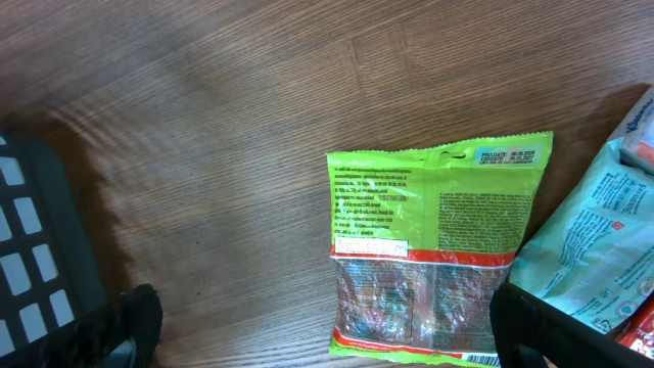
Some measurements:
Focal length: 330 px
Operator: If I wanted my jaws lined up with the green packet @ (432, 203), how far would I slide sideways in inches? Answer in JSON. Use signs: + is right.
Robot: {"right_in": 2.7}
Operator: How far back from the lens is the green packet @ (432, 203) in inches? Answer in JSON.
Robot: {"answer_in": 8.7}
